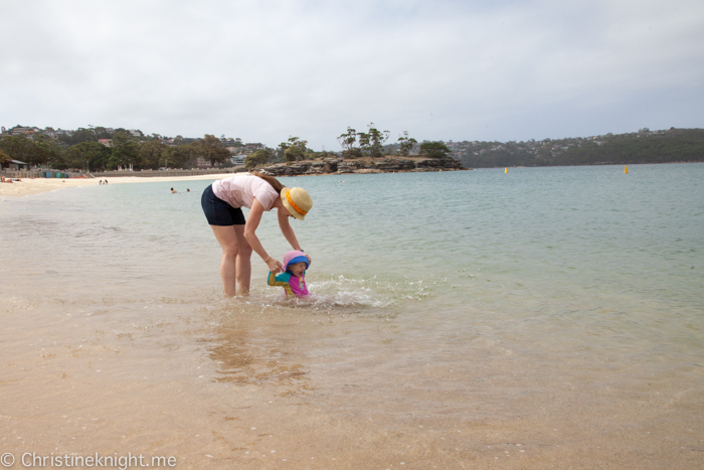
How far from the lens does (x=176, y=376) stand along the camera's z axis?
2.68 meters

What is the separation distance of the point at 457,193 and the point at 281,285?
2860cm

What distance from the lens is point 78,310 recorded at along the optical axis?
4086 millimetres

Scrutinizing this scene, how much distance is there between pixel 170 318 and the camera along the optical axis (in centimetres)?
400

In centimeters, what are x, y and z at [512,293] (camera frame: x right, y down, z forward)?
(199, 72, 522)

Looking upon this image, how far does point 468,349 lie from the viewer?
11.0 feet

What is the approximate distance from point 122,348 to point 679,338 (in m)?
4.59

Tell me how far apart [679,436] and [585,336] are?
5.32 ft

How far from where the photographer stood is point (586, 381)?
9.10 feet

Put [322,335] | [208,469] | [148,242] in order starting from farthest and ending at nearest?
[148,242] → [322,335] → [208,469]

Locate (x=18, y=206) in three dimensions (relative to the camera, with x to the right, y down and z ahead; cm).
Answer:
(-1406, -119, 1778)

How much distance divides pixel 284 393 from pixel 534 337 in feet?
7.56

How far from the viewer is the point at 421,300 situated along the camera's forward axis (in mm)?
4891

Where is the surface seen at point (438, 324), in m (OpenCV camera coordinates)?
(0.83, 0.85, 4.01)

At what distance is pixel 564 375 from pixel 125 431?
267 cm

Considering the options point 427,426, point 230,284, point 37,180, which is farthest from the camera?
point 37,180

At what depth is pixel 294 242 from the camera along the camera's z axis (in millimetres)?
4418

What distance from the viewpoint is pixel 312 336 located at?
3594mm

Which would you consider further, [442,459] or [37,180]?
[37,180]

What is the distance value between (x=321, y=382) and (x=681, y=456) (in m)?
1.87

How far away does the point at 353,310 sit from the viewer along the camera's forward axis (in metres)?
4.43

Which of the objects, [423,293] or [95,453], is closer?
[95,453]

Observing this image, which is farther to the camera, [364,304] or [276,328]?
[364,304]
